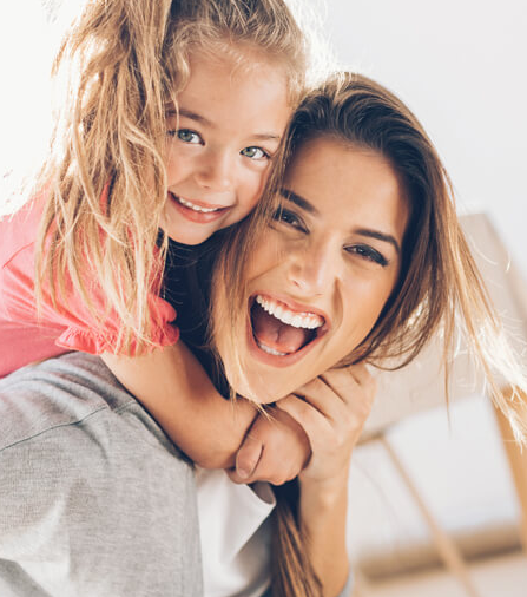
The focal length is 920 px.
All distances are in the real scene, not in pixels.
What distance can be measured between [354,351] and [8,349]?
0.41 m

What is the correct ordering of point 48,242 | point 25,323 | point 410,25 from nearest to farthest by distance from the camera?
point 48,242 → point 25,323 → point 410,25

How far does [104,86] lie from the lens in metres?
0.84

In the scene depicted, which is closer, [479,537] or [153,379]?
[153,379]

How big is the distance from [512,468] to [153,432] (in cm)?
109

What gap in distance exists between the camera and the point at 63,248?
851 millimetres

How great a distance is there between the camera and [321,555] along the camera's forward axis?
41.3 inches

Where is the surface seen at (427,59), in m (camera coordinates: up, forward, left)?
(0.59, 2.27, -0.41)

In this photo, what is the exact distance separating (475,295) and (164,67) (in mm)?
378

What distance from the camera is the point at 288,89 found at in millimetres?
958

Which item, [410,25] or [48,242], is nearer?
[48,242]

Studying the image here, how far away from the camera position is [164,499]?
85 centimetres

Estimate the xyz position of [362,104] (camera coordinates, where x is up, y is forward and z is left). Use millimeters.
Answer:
(198, 937, -101)

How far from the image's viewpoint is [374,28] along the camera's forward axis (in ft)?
7.41

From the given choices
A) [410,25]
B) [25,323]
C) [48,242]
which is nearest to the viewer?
[48,242]

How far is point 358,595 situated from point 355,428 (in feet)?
3.39

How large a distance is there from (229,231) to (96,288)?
0.56 feet

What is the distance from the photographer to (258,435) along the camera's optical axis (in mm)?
931

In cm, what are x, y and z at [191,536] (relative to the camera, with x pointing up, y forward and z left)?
(-23, 88, 7)

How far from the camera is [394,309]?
99cm

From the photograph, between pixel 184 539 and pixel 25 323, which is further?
pixel 25 323

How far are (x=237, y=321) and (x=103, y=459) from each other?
0.19 metres

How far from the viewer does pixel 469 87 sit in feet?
7.52
